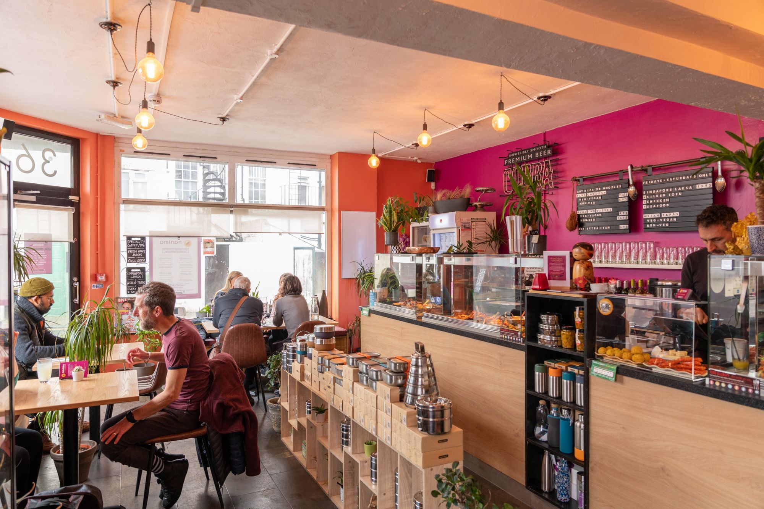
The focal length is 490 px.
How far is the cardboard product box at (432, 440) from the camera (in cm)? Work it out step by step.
Endpoints: (404, 435), (463, 433)
Actual span ≈ 29.6 cm
Span in pixels = √((463 - 404)² + (435 - 433)²) = 59 px
Distance = focal length · actual span / span in pixels = 490 · 29.6 / 59 = 245.8 cm
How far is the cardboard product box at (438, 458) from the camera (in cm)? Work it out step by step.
Endpoints: (406, 458), (463, 453)
Actual span ≈ 28.6 cm
Span in pixels = √((463 - 406)² + (458 - 453)²) = 57 px
Distance = focal length · actual span / span in pixels = 490 · 28.6 / 57 = 245.9 cm
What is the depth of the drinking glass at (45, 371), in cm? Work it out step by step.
Endpoints: (44, 357), (44, 382)
Actual span ≈ 15.9 cm
Span in pixels = 382 - 357 = 25 px
Distance = focal length · actual span / span in pixels = 490 · 15.9 / 25 = 311.6 cm
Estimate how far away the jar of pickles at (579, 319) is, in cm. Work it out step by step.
Endpoints: (578, 306), (579, 329)
Actual span ≈ 13.9 cm
Span in pixels = √((579 - 578)² + (329 - 306)²) = 23 px
Distance = focal length · actual span / span in pixels = 490 · 13.9 / 23 = 296.1 cm
